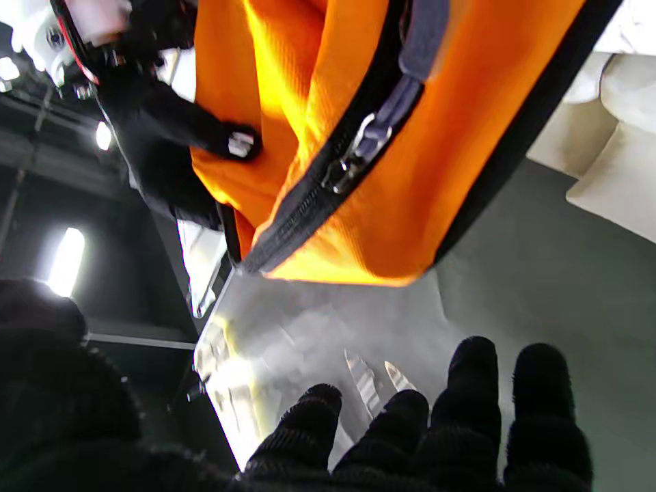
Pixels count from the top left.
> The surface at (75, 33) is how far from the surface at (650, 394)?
~71 cm
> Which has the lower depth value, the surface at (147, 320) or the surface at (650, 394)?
The surface at (650, 394)
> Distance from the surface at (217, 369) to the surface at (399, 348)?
~73 cm
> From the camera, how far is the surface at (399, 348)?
~74 cm
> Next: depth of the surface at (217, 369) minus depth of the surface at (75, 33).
~98 cm
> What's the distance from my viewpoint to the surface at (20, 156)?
~377 cm
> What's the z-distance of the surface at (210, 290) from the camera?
~159 cm
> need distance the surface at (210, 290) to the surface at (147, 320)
~249 cm
